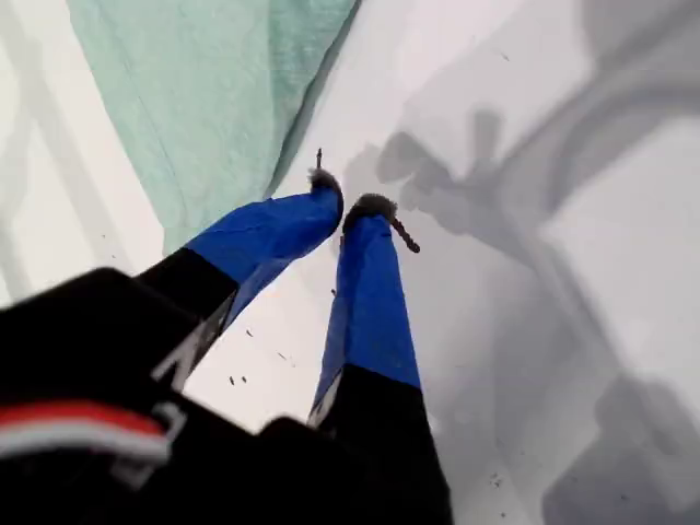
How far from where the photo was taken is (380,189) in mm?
197

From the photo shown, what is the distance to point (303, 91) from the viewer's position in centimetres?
20.8

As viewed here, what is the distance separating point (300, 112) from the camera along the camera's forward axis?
214mm

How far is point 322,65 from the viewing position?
0.200 meters

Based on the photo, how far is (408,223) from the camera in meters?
0.192
